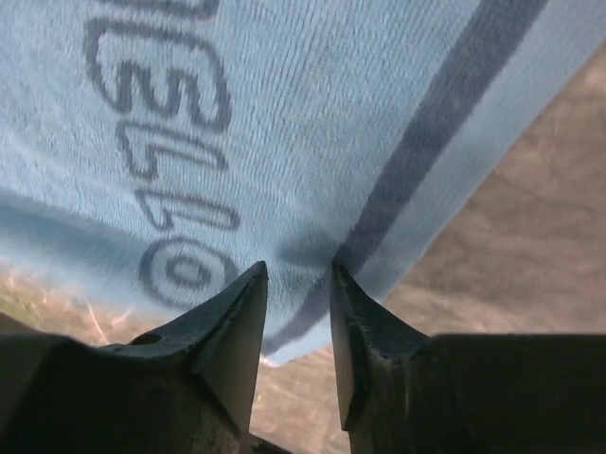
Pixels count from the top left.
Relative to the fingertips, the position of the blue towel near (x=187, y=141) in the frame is higher.
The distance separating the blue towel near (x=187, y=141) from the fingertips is 6 centimeters.
